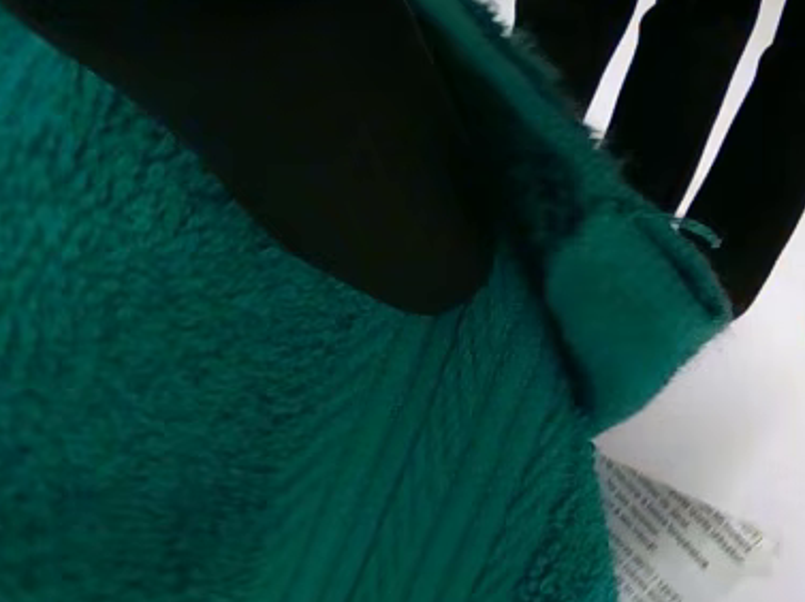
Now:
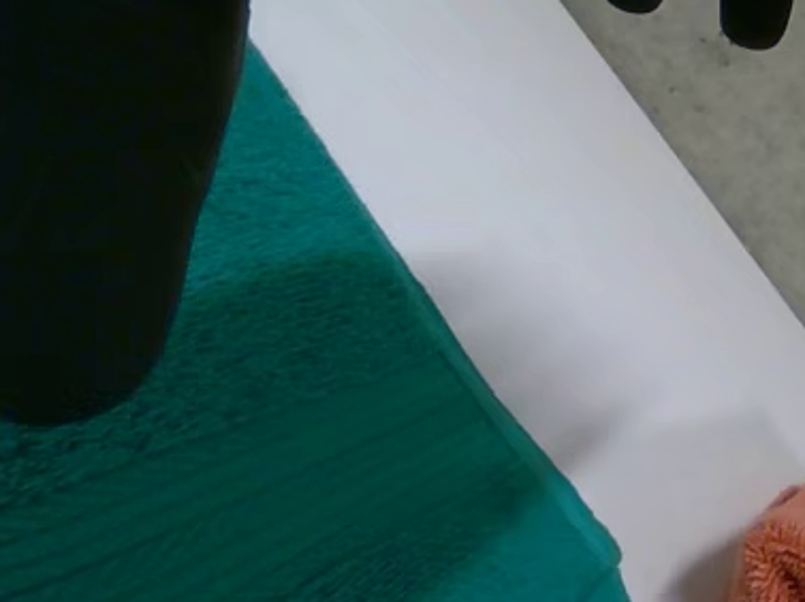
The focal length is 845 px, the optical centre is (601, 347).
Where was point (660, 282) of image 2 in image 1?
out of view
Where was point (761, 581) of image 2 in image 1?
out of view
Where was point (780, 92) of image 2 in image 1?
out of view
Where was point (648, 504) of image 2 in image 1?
out of view
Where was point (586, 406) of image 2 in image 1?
out of view
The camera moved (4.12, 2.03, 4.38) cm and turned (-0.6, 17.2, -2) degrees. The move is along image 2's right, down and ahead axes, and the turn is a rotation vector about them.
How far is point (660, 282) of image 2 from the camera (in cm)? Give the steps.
In image 1: out of view, so can't triangulate
Estimated depth: about 43.0 cm
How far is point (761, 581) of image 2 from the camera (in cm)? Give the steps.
In image 1: out of view, so can't triangulate
Estimated depth: about 23.1 cm
